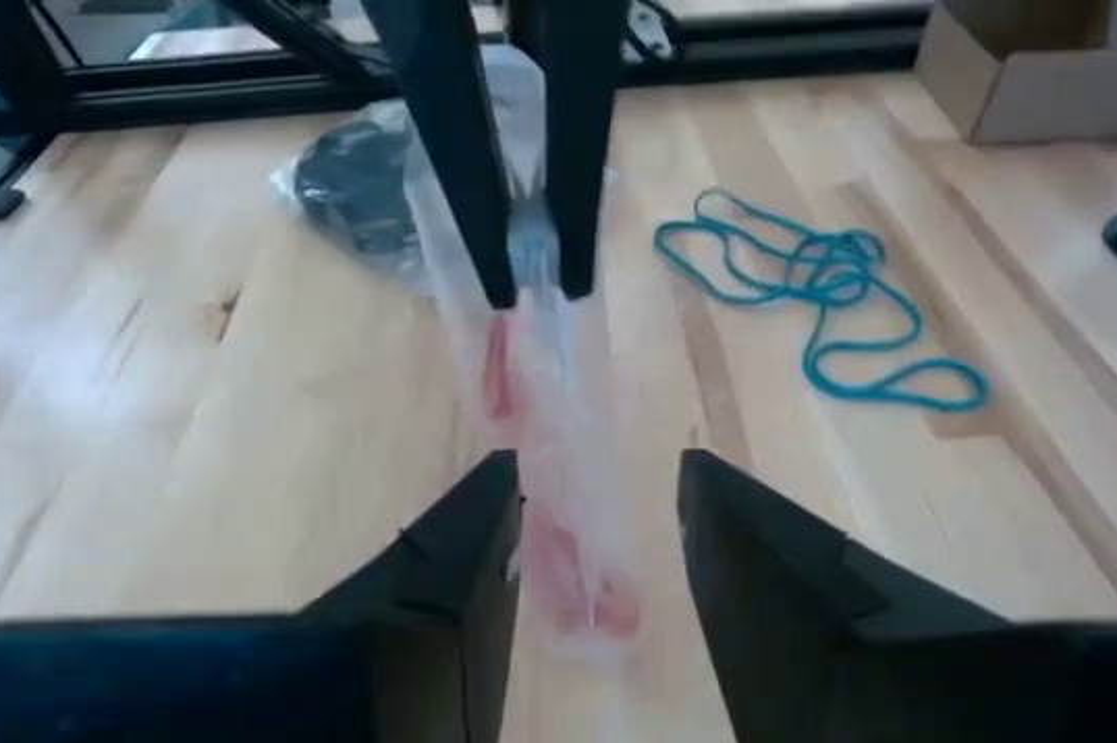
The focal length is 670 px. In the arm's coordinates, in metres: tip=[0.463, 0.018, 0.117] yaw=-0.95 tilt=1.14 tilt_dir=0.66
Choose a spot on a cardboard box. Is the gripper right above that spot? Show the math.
Cardboard box: at (1024, 79)
Going straight down, the gripper lands at: (624, 729)
Offset right in the image ≈ 0.249 m
Offset up in the image ≈ 0.321 m
Image right, in the arm's axes = (cos(yaw), sin(yaw)) = (cos(-0.95), sin(-0.95)) = (0.582, -0.813)
Image up, in the arm's axes = (-sin(yaw), cos(yaw)) = (0.813, 0.582)
Move = offset right × image right + offset up × image up = 0.249 × (0.582, -0.813) + 0.321 × (0.813, 0.582) = (0.406, -0.016) m
New position = tip + move = (0.463, 0.018) + (0.406, -0.016) = (0.869, 0.002) m
Length of the move = √(0.406² + (-0.016)²) = 0.406 m
Lined up (within 0.02 m)? 0.406 ≥ 0.02, so no
